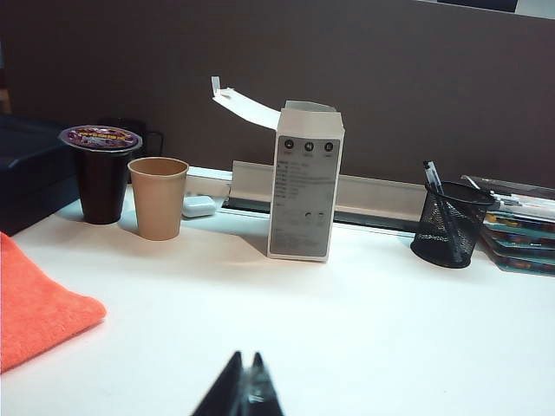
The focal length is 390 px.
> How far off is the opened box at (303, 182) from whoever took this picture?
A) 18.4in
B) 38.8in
A) 18.4in
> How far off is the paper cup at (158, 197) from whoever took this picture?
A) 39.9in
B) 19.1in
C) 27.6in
B) 19.1in
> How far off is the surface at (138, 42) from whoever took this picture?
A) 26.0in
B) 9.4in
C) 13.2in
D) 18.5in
A) 26.0in
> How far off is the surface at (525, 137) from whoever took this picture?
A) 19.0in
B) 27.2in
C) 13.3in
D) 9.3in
B) 27.2in
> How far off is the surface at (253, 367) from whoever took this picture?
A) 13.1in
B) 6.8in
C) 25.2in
A) 13.1in
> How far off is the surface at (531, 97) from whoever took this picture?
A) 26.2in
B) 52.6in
A) 26.2in
